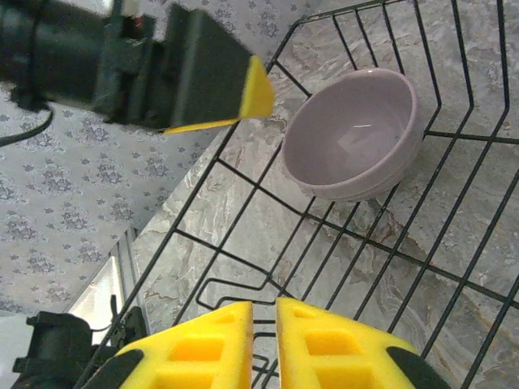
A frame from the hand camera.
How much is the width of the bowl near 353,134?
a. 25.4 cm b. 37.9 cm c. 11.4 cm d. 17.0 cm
c
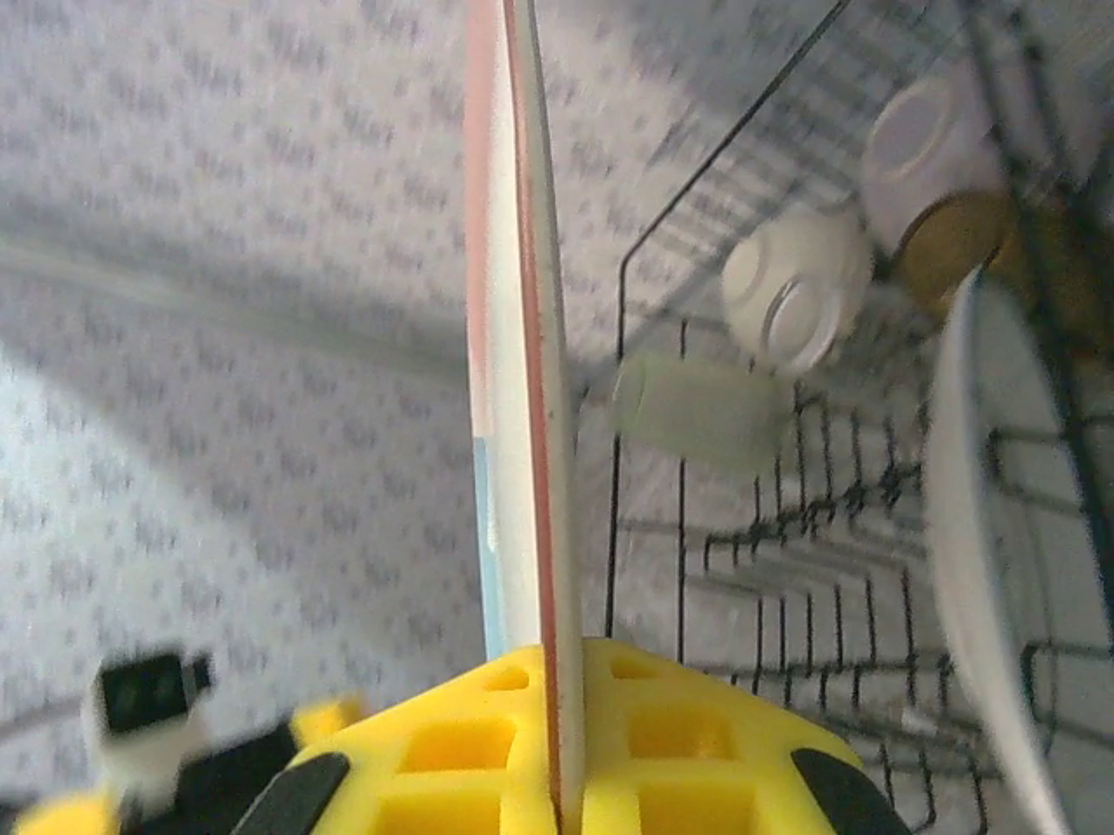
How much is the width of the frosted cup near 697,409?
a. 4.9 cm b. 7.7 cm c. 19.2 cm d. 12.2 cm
b
